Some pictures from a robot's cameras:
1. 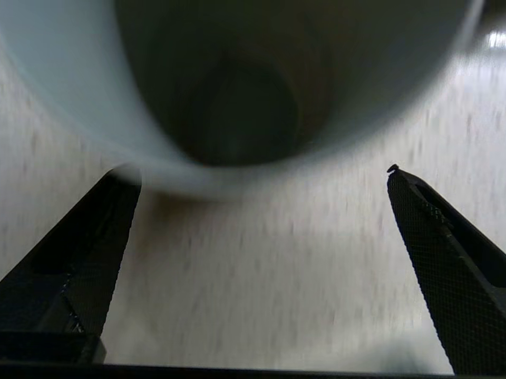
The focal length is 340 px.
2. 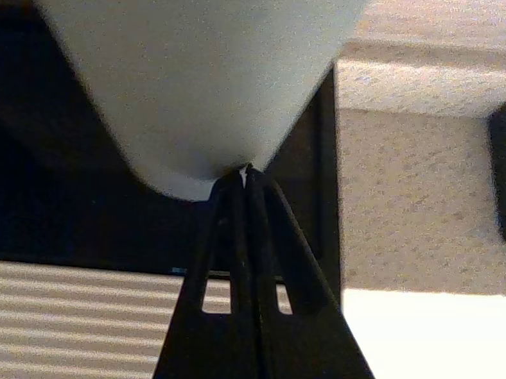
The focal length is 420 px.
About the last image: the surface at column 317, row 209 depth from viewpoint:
17 cm
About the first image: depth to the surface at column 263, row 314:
16 cm
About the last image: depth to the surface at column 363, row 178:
25 cm
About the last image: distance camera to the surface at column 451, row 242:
25 cm
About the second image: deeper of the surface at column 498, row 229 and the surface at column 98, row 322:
The surface at column 498, row 229
